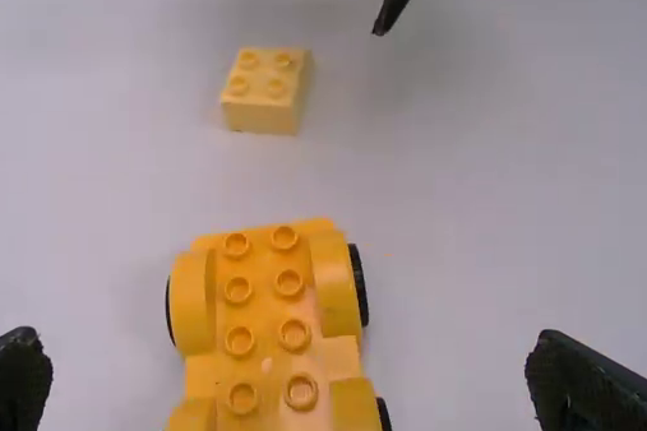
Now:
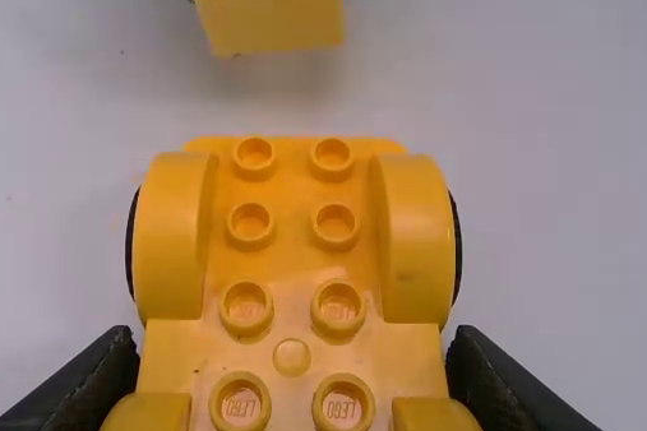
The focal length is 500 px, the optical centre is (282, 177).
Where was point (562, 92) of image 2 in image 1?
[479, 176]
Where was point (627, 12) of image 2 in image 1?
[553, 116]
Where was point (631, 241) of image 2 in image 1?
[492, 288]
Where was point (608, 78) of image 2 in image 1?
[518, 168]
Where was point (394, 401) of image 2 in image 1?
moved
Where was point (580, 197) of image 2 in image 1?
[466, 253]
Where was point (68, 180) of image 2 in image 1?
[136, 208]
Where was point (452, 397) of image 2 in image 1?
on the gripper
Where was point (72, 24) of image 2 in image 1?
[154, 102]
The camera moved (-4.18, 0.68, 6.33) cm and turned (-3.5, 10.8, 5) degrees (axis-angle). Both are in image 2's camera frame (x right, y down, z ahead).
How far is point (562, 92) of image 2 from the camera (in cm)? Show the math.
Match in image 1: (479, 176)
Lens distortion: small
Corrected for the turn = (479, 176) rotated by (3.5, -10.8, -5) degrees = (375, 134)
Parallax in x = 375 − 562 = -187 px
Pixels from centre = 375 − 282 = 93 px
Depth = (focal length × move right − pixels from centre × move ahead) / parallax = (500 × (-4.18) − 93 × 6.33) / (-187) = (-2090 − 588.69) / (-187) = -2678.69 / (-187) = 14.3 cm
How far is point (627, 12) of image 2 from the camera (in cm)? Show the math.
Match in image 1: (553, 116)
Lens distortion: small
Corrected for the turn = (553, 116) rotated by (3.5, -10.8, -5) degrees = (436, 73)
Parallax in x = 436 − 627 = -191 px
Pixels from centre = 436 − 282 = 154 px
Depth = (focal length × move right − pixels from centre × move ahead) / parallax = (500 × (-4.18) − 154 × 6.33) / (-191) = (-2090 − 974.82) / (-191) = -3064.82 / (-191) = 16.0 cm
